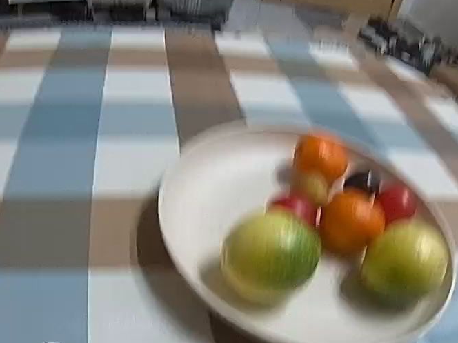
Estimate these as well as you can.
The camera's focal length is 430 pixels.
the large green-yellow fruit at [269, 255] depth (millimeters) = 251
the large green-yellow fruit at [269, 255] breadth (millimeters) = 60
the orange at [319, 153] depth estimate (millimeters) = 358
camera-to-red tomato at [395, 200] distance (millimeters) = 345
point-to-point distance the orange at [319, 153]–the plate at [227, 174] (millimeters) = 81
